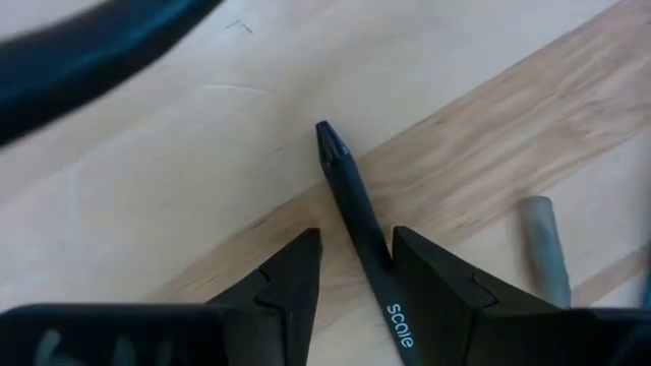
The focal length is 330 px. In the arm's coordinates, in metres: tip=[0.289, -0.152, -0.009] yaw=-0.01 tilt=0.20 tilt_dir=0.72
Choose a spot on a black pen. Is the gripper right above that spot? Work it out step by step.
Black pen: pixel (338, 162)
Where the gripper would land: (358, 244)
Gap right in the image ≈ -0.007 m
Gap up in the image ≈ 0.028 m
Image right, in the arm's axes = (cos(yaw), sin(yaw)) = (cos(-0.01), sin(-0.01)) = (1.000, -0.010)
Image up, in the arm's axes = (-sin(yaw), cos(yaw)) = (0.010, 1.000)
Move = gap right * image right + gap up * image up = -0.007 * (1.000, -0.010) + 0.028 * (0.010, 1.000) = (-0.007, 0.028) m
Goal = tip + move = (0.289, -0.152) + (-0.007, 0.028) = (0.282, -0.124) m
Length of the move = sqrt((-0.007)^2 + 0.028^2) = 0.029 m
Lined up (within 0.02 m)? 0.029 >= 0.02, so no
